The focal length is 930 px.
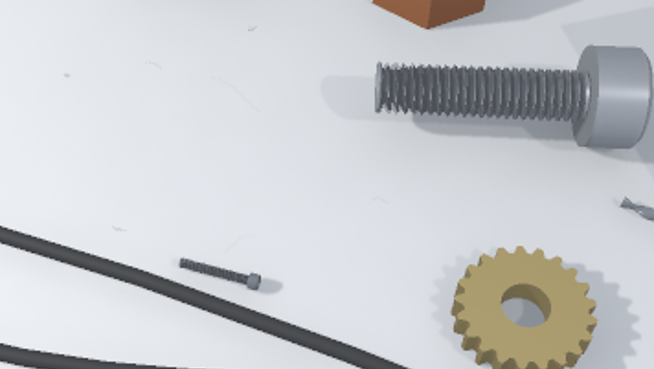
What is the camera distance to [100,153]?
28.5 cm

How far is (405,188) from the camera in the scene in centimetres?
27.9

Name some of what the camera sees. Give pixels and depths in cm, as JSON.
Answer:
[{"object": "bolt", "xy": [225, 274], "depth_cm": 25.6}, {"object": "gear", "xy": [513, 338], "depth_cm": 24.1}]

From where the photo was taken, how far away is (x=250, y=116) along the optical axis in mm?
295

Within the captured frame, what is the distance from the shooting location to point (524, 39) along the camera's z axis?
1.043 feet

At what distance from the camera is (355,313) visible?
0.253m

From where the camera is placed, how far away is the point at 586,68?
0.282 metres
